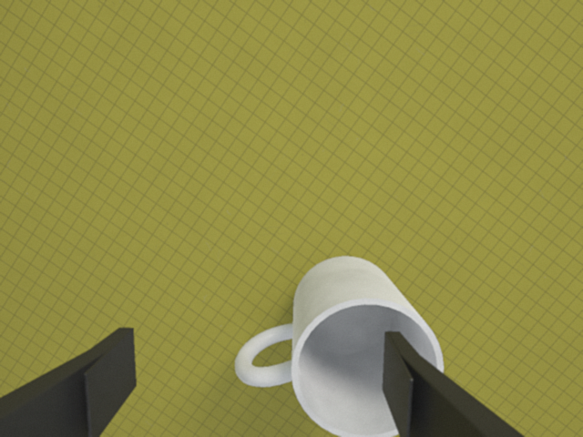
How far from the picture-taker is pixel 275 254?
273mm

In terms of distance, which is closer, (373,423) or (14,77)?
(373,423)

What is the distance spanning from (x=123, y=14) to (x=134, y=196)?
0.400 feet

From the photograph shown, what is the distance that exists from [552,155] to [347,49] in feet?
0.52

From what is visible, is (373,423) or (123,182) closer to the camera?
(373,423)

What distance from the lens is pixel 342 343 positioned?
10.87 inches

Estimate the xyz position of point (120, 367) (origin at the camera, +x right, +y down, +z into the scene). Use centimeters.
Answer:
(-5.8, 5.0, 12.8)

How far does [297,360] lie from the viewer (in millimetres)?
188

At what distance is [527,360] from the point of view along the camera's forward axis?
0.28 metres

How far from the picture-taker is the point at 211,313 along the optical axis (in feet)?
0.92

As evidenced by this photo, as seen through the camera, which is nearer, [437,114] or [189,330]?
[437,114]

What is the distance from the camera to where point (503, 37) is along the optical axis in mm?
251

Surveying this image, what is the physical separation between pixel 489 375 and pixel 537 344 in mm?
42

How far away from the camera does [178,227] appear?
0.890 feet

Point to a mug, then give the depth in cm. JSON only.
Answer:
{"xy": [342, 346], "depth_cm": 27.7}

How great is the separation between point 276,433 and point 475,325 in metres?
0.17

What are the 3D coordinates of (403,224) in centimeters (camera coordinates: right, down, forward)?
(7.9, 0.4, 26.8)

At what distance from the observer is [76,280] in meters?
0.28
